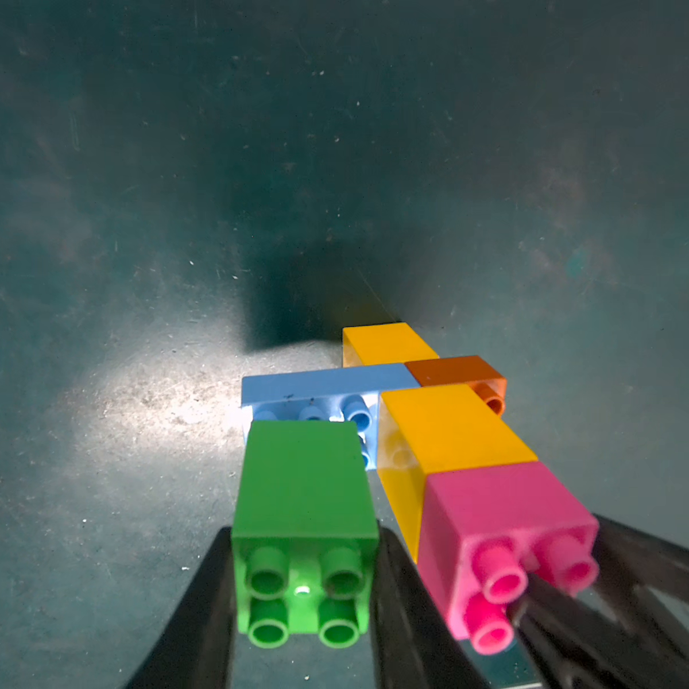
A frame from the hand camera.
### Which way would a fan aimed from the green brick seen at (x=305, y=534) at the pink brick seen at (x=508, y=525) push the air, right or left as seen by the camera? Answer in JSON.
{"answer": "right"}

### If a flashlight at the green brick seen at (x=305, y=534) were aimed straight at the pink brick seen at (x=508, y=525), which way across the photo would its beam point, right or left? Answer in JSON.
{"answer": "right"}

